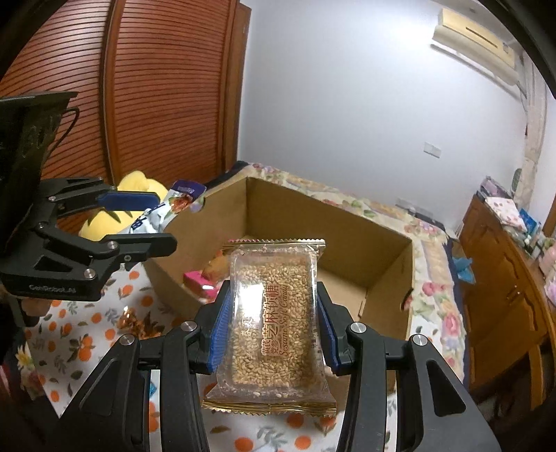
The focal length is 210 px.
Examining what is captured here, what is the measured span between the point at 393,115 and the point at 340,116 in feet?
1.587

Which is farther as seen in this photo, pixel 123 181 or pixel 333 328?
pixel 123 181

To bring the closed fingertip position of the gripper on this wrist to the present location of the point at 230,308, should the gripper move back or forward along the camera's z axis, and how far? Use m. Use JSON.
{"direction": "back", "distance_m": 0.025}

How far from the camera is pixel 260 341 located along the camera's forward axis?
9.4 cm

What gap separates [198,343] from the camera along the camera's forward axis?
0.072 meters

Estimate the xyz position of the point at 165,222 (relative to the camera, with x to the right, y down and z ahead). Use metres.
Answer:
(-0.080, -0.006, 0.147)

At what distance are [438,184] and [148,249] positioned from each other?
7.157 feet

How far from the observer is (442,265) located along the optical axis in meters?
0.829

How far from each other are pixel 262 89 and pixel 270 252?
7.226 ft

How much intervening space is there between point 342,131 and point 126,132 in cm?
170.3

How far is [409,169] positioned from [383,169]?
261 millimetres

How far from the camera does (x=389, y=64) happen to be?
1185 millimetres

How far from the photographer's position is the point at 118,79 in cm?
48.4

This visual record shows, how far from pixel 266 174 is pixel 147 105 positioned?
2.671ft

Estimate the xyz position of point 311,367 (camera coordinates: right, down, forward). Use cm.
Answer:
(1.8, 6.4, 8.4)

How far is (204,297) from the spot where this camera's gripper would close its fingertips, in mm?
199

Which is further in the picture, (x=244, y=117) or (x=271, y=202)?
(x=244, y=117)

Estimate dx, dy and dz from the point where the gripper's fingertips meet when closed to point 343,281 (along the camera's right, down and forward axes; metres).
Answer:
(0.124, 0.054, 0.229)

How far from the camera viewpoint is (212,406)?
6.6 centimetres

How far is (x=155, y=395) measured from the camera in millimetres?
171

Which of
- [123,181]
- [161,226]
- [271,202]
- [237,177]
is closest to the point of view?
[161,226]

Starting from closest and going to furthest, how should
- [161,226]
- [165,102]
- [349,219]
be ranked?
1. [161,226]
2. [349,219]
3. [165,102]

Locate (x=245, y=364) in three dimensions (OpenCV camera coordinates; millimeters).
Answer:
(-13, 63, 87)

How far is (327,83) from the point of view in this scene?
1532 millimetres

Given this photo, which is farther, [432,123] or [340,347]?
[432,123]

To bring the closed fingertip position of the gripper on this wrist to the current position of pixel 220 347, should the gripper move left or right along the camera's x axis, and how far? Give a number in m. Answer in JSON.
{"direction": "left", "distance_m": 0.023}

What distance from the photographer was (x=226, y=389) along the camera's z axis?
7.7 cm
